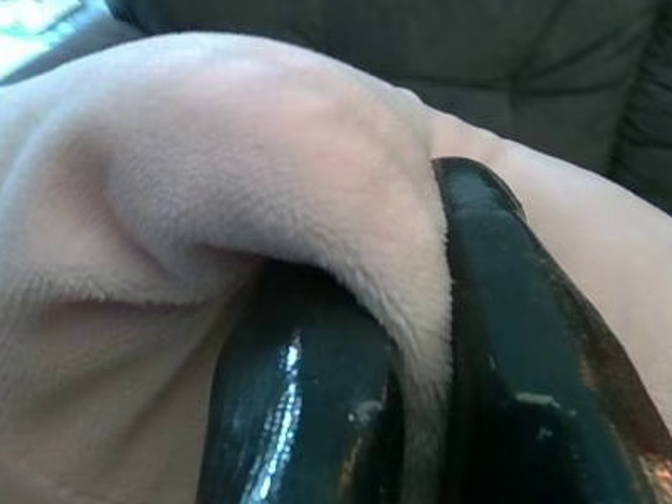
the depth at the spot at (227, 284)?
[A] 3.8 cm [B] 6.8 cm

[B] 6.8 cm

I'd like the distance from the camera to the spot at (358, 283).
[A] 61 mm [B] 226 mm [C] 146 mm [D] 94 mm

[A] 61 mm

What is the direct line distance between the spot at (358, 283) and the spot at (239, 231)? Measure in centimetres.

1.2 cm.

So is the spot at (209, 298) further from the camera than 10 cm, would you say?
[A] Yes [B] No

[B] No

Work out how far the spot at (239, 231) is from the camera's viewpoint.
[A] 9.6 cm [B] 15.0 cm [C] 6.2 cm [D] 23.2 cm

[C] 6.2 cm

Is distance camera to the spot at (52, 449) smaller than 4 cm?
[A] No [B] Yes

[A] No

